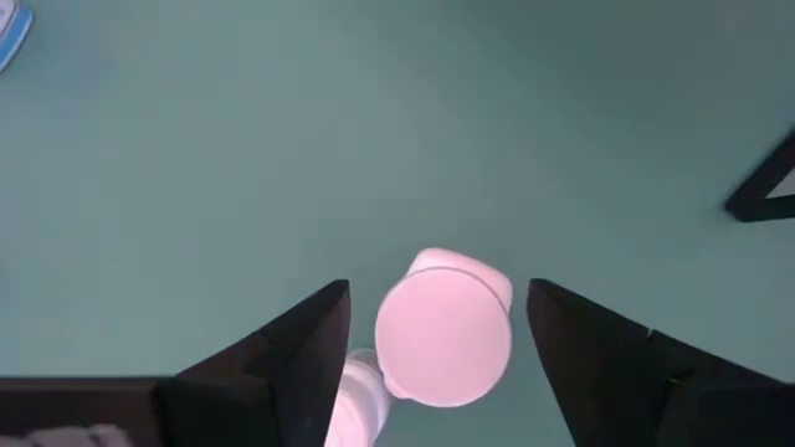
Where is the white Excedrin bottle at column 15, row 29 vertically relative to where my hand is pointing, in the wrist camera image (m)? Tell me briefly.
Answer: Estimate: 0.083 m up.
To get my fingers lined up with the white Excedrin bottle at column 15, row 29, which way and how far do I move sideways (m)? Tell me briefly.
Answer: 0.254 m to the left or so.
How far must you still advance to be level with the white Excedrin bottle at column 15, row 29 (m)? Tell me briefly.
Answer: Roughly 0.183 m.
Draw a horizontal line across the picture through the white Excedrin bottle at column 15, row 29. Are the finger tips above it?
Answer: No.
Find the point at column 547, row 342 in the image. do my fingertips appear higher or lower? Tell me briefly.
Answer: In the image, the fingertips appear higher than the point at column 547, row 342.
